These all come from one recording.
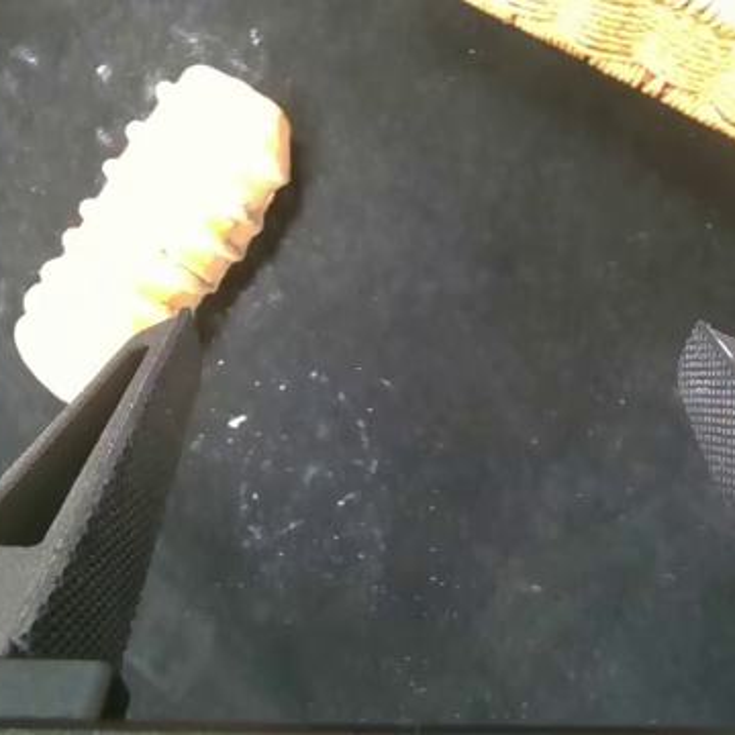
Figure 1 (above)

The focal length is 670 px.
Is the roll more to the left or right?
Left.
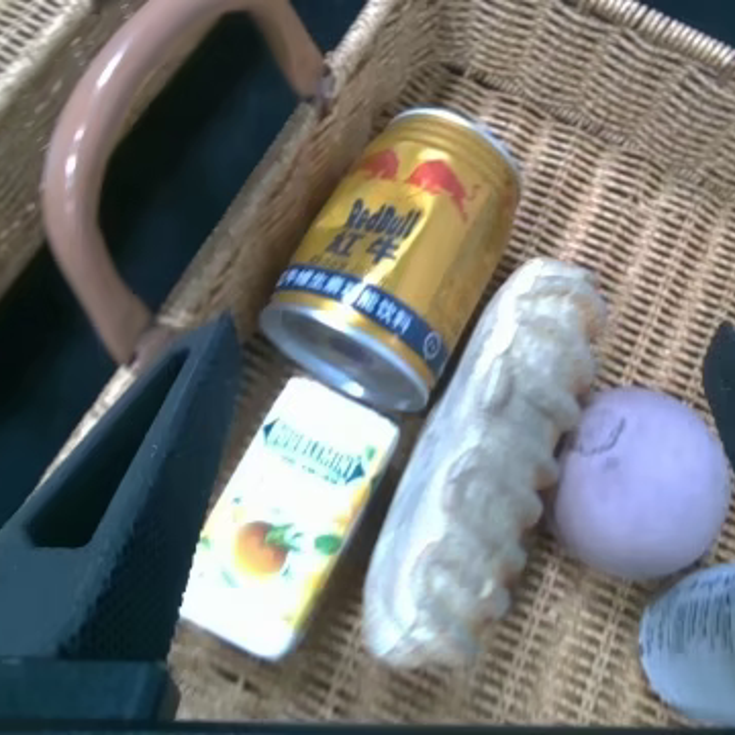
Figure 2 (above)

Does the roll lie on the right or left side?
Right.
